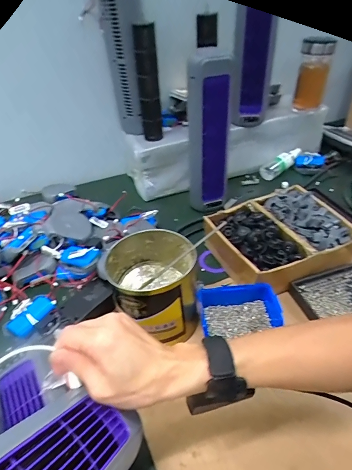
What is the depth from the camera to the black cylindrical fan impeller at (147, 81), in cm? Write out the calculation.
Opposite edges: (142, 23), (152, 141)
Real span parallel to the image plane ≈ 24.8 cm
Span in pixels = sqrt((152 - 142)^2 + (141 - 23)^2) = 118 px
Focal length ≈ 320 px
Depth = focal length * real span / span in pixels = 320 * 24.8 / 118 = 67.3 cm
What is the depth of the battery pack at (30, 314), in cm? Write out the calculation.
Opposite edges: (49, 297), (12, 334)
Real span parallel to the image plane ≈ 8.1 cm
Span in pixels = sqrt((49 - 12)^2 + (334 - 297)^2) = 52 px
Depth = focal length * real span / span in pixels = 320 * 8.1 / 52 = 49.8 cm
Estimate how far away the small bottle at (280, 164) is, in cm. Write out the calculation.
Opposite edges: (261, 177), (301, 149)
Real span parallel to the image plane ≈ 13.3 cm
Span in pixels = sqrt((301 - 261)^2 + (177 - 149)^2) = 49 px
Depth = focal length * real span / span in pixels = 320 * 13.3 / 49 = 86.9 cm
